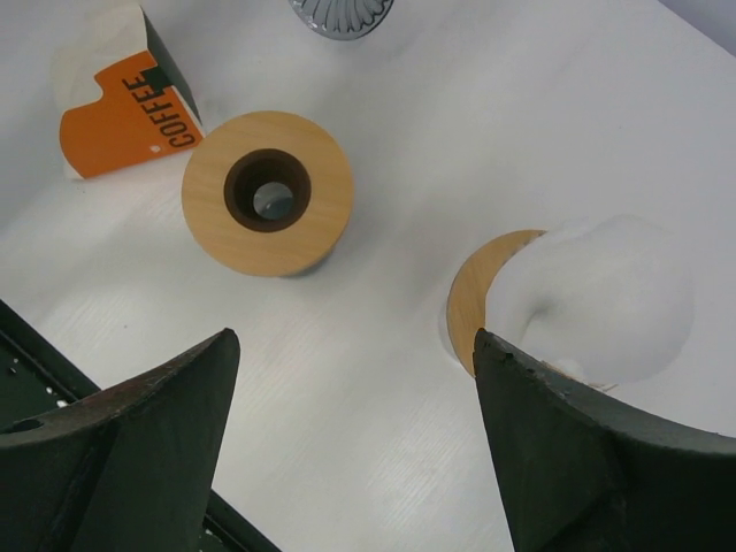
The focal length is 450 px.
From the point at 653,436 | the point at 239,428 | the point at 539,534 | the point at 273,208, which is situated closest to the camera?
the point at 653,436

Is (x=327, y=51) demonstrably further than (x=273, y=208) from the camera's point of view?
Yes

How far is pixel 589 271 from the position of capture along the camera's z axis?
0.748 ft

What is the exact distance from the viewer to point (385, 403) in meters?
0.435

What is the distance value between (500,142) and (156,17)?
394 mm

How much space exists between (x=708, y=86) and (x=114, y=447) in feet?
2.087

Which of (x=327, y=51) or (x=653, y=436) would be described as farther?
(x=327, y=51)

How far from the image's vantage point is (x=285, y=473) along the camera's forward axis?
1.386 feet

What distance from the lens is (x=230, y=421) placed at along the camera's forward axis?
16.83 inches

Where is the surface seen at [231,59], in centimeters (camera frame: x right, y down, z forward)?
(-14.6, -23.6, 47.8)

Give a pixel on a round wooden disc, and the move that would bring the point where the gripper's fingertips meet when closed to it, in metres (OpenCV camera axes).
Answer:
[472, 304], offset (0.075, -0.004, 0.158)

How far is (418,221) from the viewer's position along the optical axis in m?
0.460

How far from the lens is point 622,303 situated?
0.224 meters

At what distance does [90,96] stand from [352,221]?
0.248m

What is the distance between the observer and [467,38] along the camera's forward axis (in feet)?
1.605

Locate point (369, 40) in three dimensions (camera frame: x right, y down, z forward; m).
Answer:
(0.002, -0.259, 0.486)

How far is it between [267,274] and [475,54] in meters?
0.354

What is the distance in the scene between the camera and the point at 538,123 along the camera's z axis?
1.569 ft

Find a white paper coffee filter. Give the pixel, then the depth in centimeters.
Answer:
[598, 299], 22.5 centimeters
